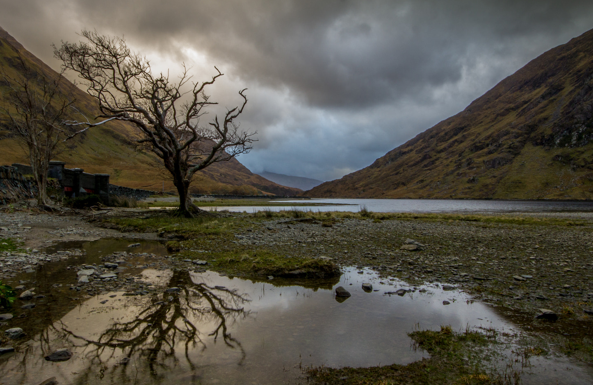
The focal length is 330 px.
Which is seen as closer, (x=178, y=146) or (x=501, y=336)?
(x=501, y=336)

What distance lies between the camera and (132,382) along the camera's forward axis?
14.6 feet

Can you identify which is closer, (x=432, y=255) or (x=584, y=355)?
(x=584, y=355)

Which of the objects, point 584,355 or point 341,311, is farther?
point 341,311

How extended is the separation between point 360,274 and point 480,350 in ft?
17.8

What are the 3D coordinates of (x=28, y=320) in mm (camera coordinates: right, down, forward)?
(-5473, 2611, 5962)

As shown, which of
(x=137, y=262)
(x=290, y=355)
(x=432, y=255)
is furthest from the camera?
(x=432, y=255)

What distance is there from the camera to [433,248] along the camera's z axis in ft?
55.4

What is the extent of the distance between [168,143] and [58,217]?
10.6 m

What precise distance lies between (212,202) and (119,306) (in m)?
65.4

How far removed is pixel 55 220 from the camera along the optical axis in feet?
70.0

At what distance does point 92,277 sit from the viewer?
927 cm

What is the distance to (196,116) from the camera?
2808 cm

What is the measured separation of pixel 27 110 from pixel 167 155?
43.8ft

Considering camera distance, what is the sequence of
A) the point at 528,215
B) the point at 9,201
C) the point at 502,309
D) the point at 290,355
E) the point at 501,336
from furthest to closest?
the point at 528,215, the point at 9,201, the point at 502,309, the point at 501,336, the point at 290,355

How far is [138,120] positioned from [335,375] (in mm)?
25712

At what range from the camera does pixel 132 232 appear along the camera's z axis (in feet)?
64.4

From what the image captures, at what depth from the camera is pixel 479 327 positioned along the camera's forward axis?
7432mm

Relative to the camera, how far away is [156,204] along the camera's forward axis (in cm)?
4971

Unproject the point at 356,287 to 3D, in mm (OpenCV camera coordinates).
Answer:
(1684, 2822, 10087)

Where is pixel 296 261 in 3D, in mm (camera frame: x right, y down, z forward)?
(-129, 2518, 11955)

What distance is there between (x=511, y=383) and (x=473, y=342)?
1.42 meters

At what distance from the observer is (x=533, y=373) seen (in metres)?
5.58
